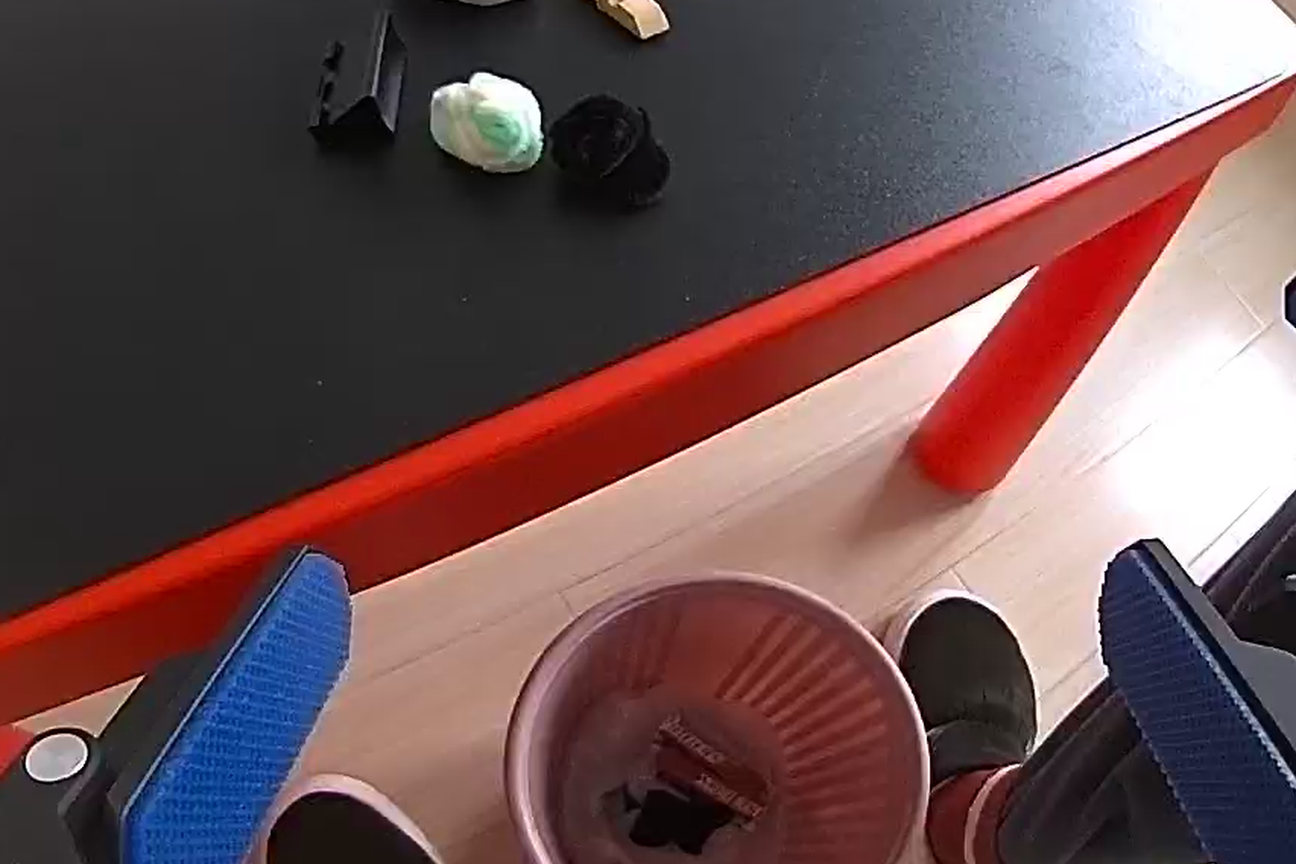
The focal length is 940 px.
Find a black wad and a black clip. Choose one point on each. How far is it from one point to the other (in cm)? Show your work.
Black wad: pixel (613, 149), depth ≈ 24.4 cm
Black clip: pixel (359, 81), depth ≈ 25.1 cm
Difference in the image plane ≈ 8.0 cm
Depth difference = 25.1 − 24.4 = 0.7 cm
Total distance = √(difference in the image plane² + depth difference²) = √(8.0² + 0.7²) = 8.0 cm
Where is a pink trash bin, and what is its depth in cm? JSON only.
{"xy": [716, 772], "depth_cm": 57.8}
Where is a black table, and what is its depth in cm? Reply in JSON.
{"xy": [108, 248], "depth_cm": 21.7}
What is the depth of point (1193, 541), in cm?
77.2
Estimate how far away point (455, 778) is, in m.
0.56
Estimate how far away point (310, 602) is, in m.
0.10
